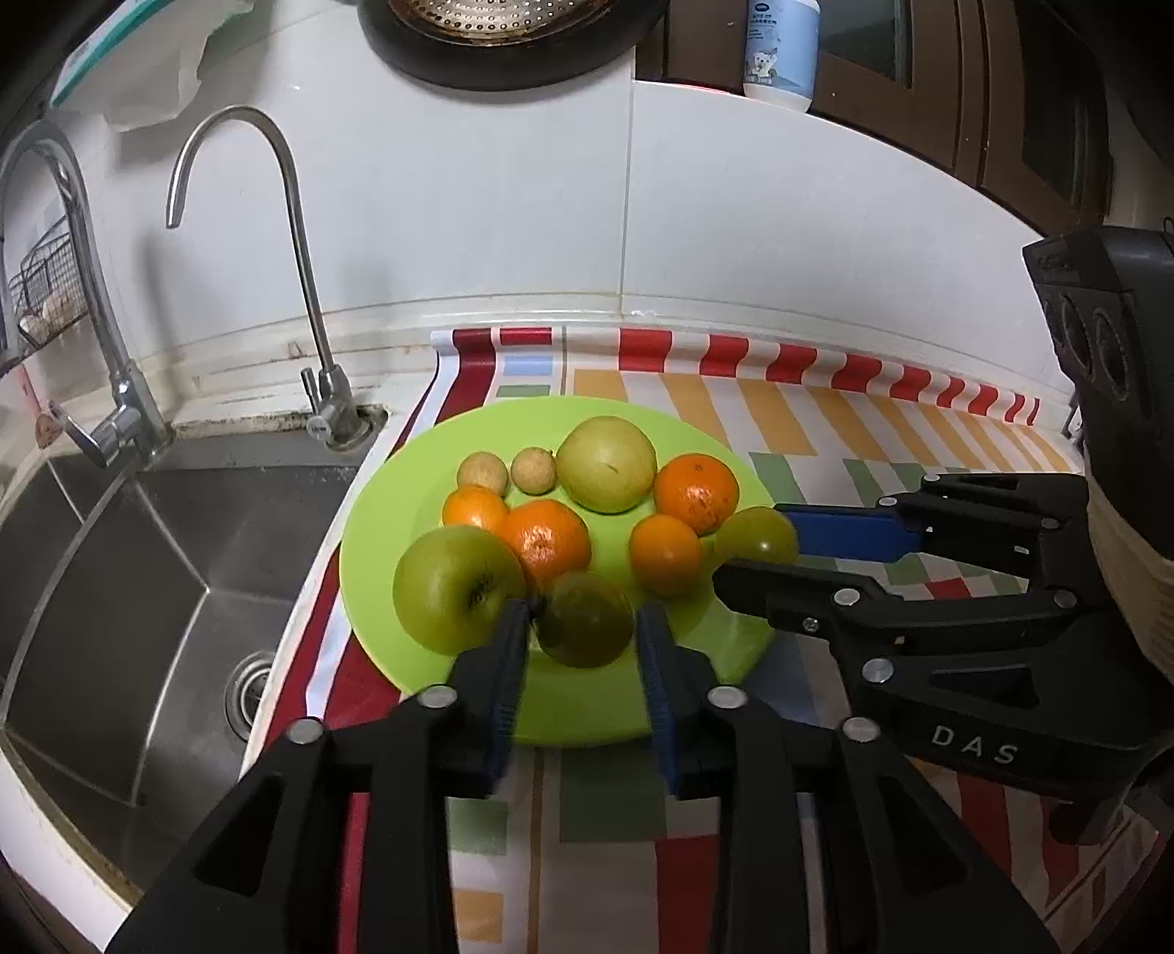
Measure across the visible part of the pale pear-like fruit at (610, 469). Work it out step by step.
Real size ≈ 4.9 cm
Edge pixels: (572, 431), (643, 502)
Size in the image = sqrt((643 - 572)^2 + (502 - 431)^2) = 100 px
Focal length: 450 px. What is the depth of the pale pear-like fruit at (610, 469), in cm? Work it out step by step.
Distance from the camera = focal length * real size / size in the image = 450 * 4.9 / 100 = 22.1 cm
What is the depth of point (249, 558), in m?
0.24
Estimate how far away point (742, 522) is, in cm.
14.4
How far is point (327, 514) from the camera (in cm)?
26.8
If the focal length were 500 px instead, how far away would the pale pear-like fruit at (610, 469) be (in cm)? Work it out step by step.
Distance from the camera = focal length * real size / size in the image = 500 * 4.9 / 100 = 24.5 cm
